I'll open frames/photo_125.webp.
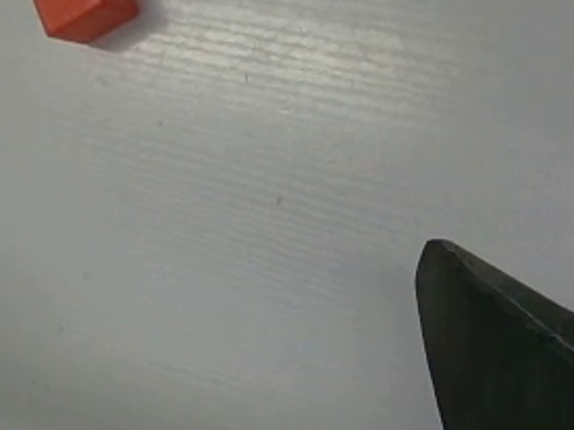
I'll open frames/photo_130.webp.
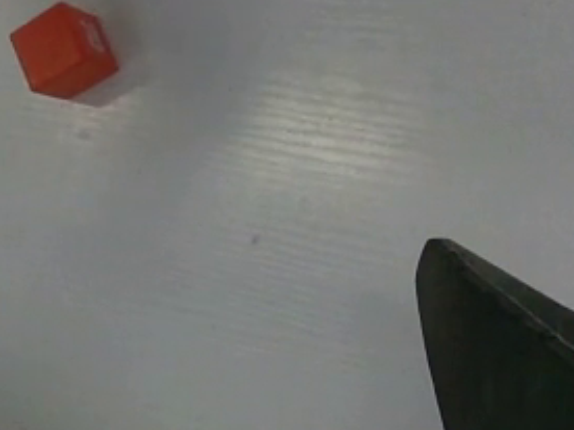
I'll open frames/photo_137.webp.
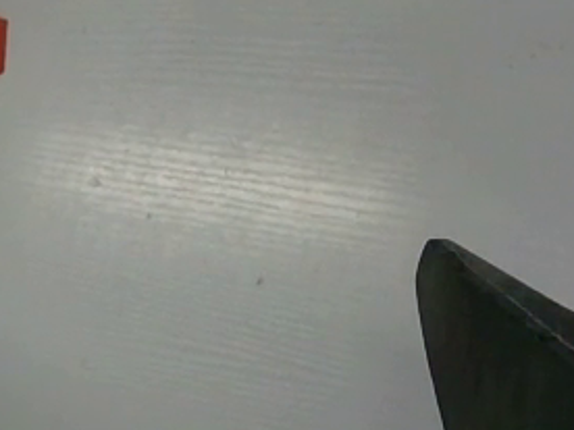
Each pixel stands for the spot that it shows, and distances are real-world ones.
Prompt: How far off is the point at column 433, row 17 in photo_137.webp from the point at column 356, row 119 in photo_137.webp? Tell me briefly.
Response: Roughly 5.2 cm in a straight line.

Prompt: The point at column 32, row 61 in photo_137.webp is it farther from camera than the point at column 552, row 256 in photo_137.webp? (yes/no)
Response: yes

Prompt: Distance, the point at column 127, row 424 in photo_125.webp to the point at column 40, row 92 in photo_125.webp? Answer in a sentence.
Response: The distance is about 14.8 cm.

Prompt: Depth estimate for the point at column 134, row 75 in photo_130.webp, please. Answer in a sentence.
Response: Its depth is about 35.0 cm.

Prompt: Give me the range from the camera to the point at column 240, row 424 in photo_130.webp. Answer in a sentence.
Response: The point at column 240, row 424 in photo_130.webp sits about 33.8 cm away.

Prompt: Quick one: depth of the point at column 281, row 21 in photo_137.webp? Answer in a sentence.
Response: The camera is 35.5 cm from the point at column 281, row 21 in photo_137.webp.

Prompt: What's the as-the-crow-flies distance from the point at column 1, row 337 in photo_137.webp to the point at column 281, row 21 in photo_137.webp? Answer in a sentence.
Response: My estimate is 19.9 cm.

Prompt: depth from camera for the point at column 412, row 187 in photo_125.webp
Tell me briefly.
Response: Close to 30.2 cm.

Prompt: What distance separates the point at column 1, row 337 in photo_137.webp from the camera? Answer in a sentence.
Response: I'd say 38.4 cm.

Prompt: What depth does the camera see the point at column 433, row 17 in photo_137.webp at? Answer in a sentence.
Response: The camera is 33.7 cm from the point at column 433, row 17 in photo_137.webp.

